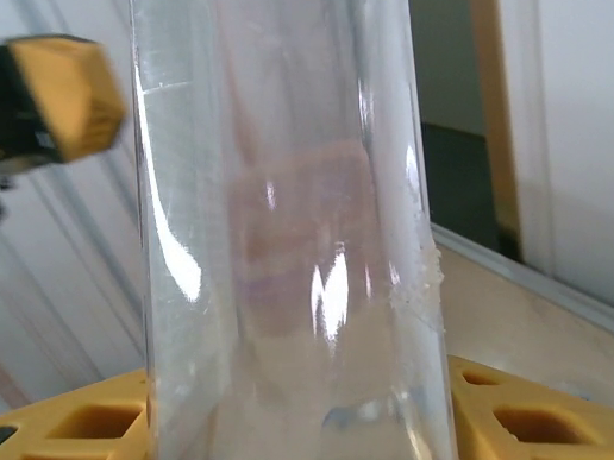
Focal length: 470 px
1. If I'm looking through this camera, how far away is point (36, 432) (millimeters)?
~65mm.
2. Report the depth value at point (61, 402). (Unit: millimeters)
~73mm.
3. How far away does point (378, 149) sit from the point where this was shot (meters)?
~0.062m.
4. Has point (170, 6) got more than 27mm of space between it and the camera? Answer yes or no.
Yes.
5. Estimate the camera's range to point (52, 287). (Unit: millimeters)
~747mm.
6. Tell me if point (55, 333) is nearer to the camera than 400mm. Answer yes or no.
No.
